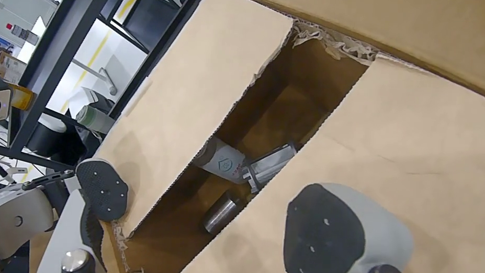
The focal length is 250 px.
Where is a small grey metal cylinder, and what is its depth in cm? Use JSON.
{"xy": [221, 214], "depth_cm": 31.4}
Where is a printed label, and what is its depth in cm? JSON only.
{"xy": [222, 162], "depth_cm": 26.2}
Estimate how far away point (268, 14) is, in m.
0.180
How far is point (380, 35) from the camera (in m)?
0.123
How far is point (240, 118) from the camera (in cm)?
33.7
